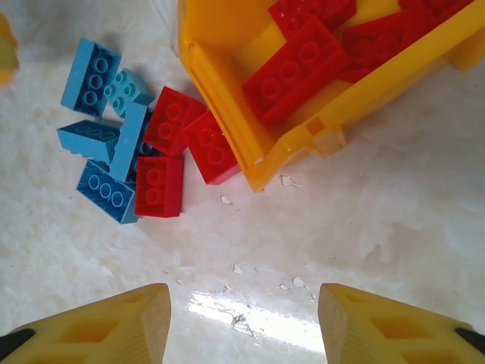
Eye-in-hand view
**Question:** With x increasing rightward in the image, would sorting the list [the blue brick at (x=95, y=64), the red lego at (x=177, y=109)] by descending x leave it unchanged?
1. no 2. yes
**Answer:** 1.

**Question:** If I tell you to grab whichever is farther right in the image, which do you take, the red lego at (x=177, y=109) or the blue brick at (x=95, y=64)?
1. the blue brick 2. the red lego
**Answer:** 2.

